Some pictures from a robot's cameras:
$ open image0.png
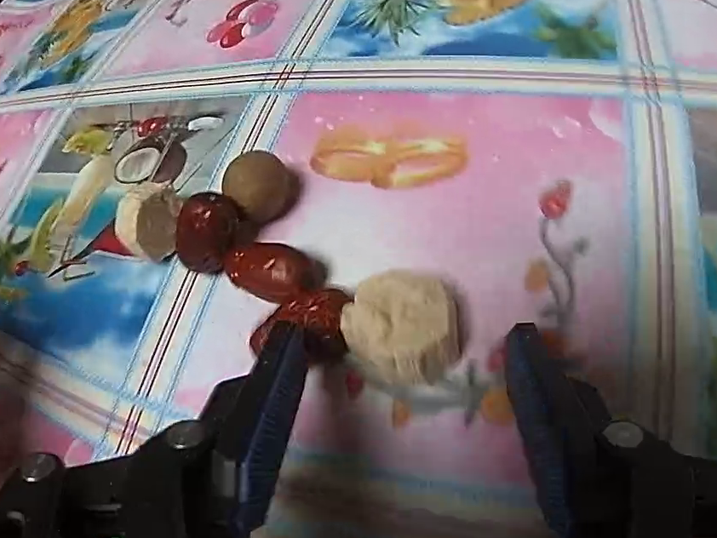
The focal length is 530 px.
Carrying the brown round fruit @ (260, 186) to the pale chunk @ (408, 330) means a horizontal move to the right in the frame.
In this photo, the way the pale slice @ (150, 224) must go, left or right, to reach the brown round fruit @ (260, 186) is right.
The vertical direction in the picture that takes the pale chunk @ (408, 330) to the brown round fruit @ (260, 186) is up.
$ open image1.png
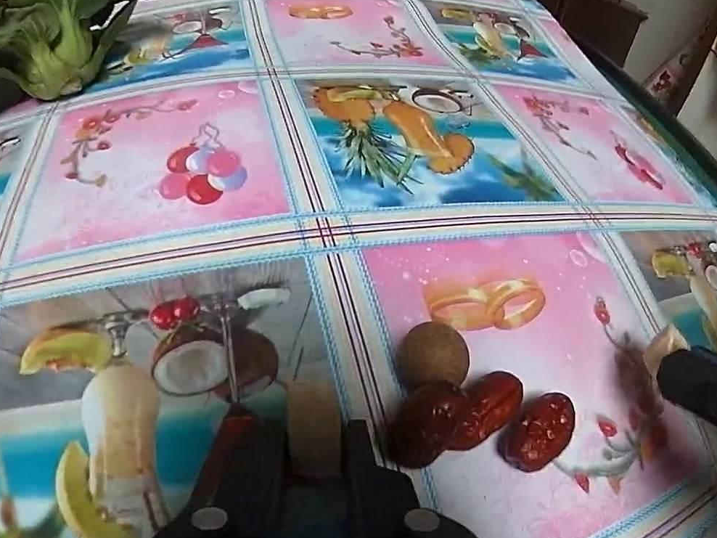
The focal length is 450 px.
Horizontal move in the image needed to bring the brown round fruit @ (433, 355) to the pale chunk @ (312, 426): left.
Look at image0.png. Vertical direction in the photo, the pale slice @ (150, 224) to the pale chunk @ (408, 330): down.
